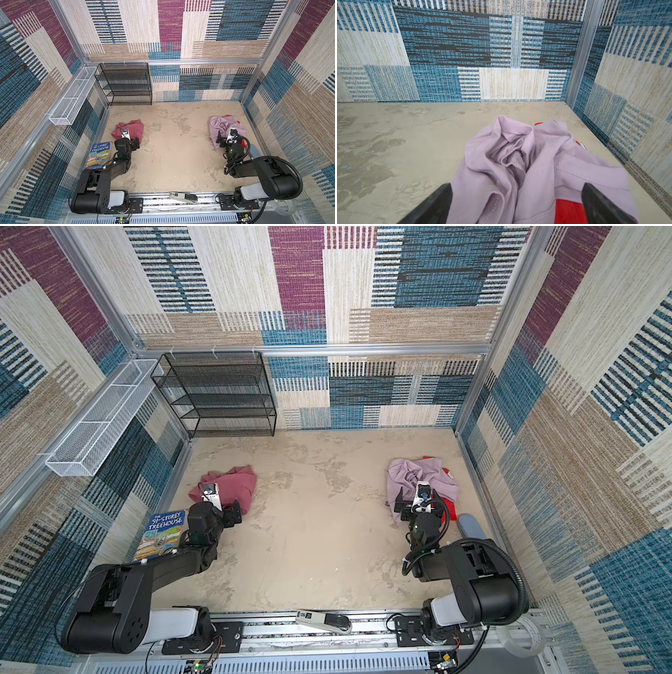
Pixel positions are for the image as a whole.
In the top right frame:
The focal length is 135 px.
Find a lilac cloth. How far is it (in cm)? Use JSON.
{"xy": [513, 163], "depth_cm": 15.6}
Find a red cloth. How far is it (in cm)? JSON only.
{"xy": [568, 217], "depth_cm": 13.9}
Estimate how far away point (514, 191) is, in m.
0.136
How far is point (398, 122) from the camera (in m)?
0.353
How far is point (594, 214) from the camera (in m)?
0.082
